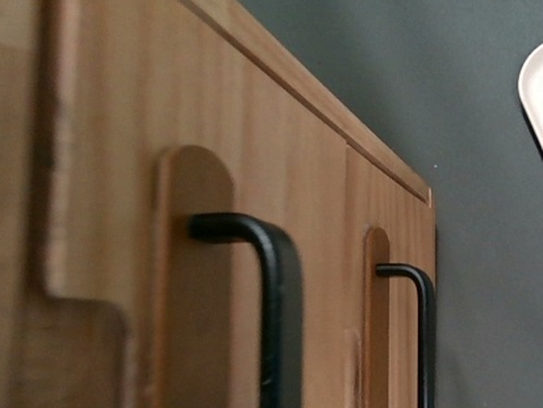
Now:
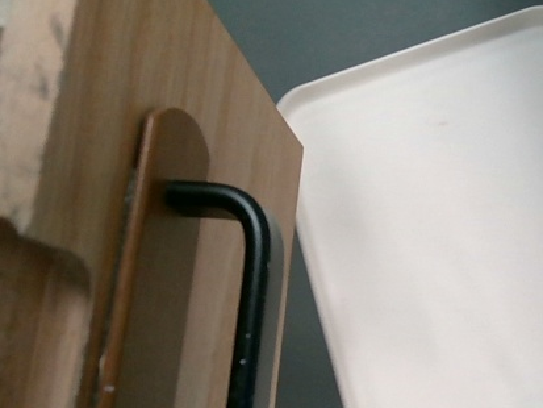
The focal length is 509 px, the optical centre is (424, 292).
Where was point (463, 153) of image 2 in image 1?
out of view
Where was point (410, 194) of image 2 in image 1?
out of view
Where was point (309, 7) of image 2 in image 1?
out of view
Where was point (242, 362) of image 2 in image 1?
moved
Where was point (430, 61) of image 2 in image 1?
out of view
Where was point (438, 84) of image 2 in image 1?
out of view
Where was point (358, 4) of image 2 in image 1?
out of view
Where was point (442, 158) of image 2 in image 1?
out of view
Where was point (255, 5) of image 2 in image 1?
out of view
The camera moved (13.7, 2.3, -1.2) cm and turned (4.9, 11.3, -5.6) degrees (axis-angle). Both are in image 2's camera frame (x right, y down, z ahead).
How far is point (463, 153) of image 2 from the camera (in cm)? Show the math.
Same point in image 1: out of view, so can't triangulate
Depth by eye: about 42.0 cm
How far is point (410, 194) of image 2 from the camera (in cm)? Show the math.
Same point in image 1: out of view, so can't triangulate
Depth by eye: about 41.9 cm
